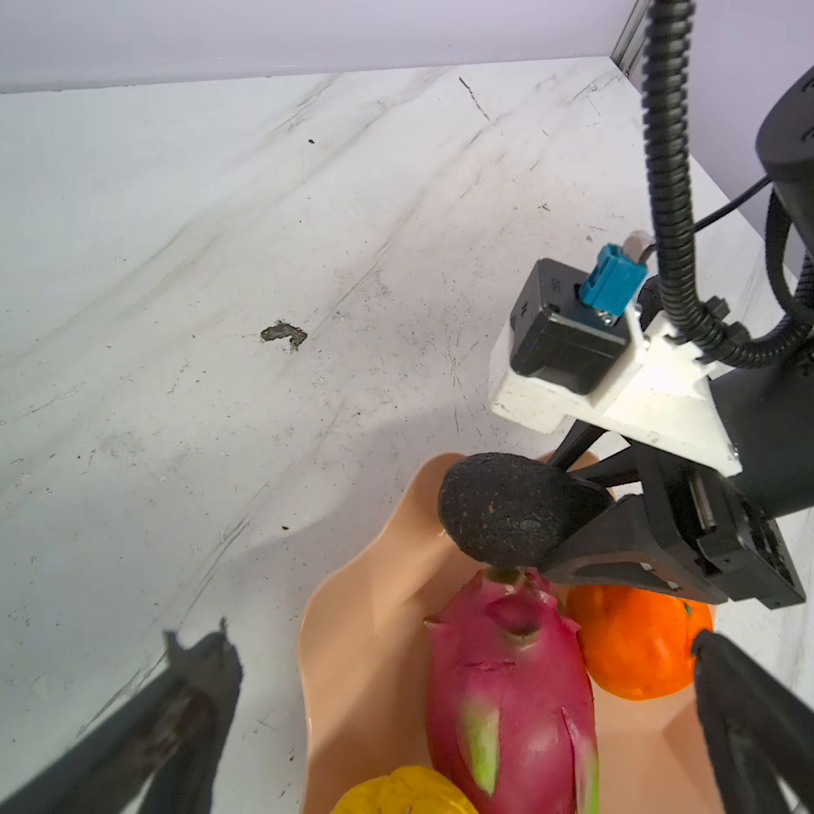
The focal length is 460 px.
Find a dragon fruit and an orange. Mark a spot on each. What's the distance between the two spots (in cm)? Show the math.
Dragon fruit: at (510, 696), depth ≈ 20.1 cm
Orange: at (641, 629), depth ≈ 22.7 cm
Offset across the image ≈ 6.9 cm
Depth offset = 22.7 - 20.1 = 2.6 cm
Total distance = √(offset across the image² + depth offset²) = √(6.9² + 2.6²) = 7.4 cm
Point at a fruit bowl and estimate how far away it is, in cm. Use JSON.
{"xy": [365, 651], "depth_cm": 24.2}
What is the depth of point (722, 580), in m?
0.172
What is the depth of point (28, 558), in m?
0.246
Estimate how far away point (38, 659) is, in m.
0.230
